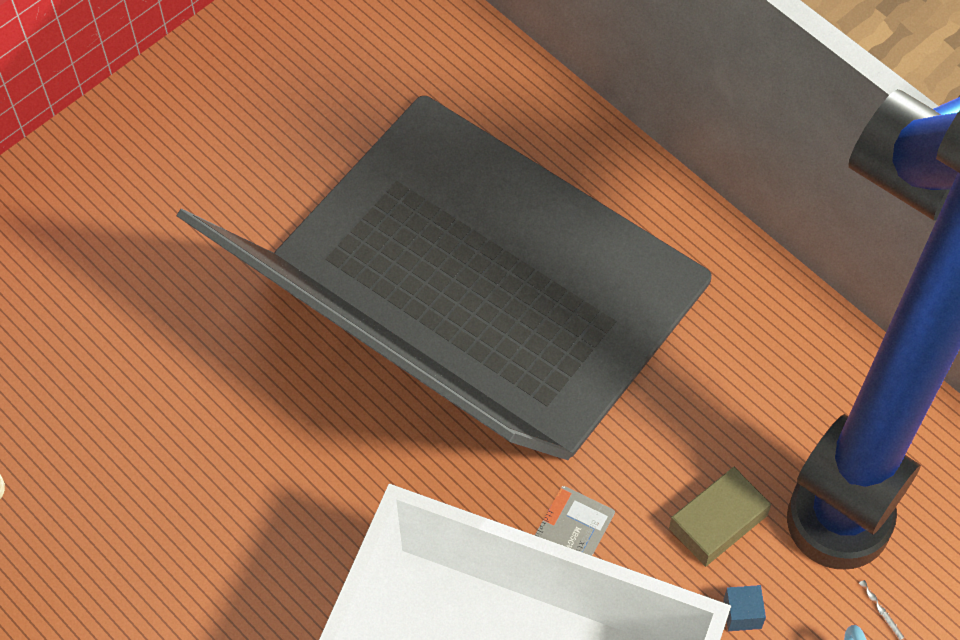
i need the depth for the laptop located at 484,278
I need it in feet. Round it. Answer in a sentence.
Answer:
From the viewpoint of this photo, the laptop located at 484,278 is 6 feet away.
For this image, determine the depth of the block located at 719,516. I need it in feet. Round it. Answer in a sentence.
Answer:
Measured from the camera, the block located at 719,516 is 5 feet away.
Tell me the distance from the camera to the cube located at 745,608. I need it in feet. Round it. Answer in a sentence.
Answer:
The cube located at 745,608 has a depth from the camera of 5 feet.
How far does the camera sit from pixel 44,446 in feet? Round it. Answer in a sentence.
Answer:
The scene depth at pixel 44,446 is 6 feet.
